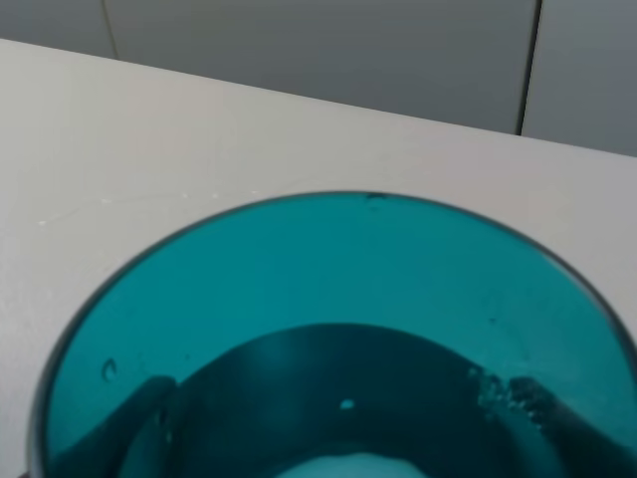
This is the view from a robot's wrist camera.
Need the closer of point (129, 240) and point (98, 120) to the camera.
a. point (98, 120)
b. point (129, 240)
Answer:
b
Estimate the distance from the camera to point (478, 210).
a. 11.7 cm
b. 23.7 cm
Answer:
b
I'd like to know the distance between point (129, 240) and point (473, 205).
a. 26.4 cm
b. 13.4 cm
c. 6.8 cm
d. 51.9 cm
Answer:
b
Estimate how far point (259, 188) lies from point (164, 226) in the physical scene.
a. 2.7 cm
b. 4.2 cm
Answer:
b
Camera distance of point (259, 188)?
a. 13.8 cm
b. 47.3 cm
c. 25.5 cm
d. 87.5 cm
Answer:
c
From this vantage point, how far off is point (164, 226)?
a. 46.6 cm
b. 24.1 cm
Answer:
b
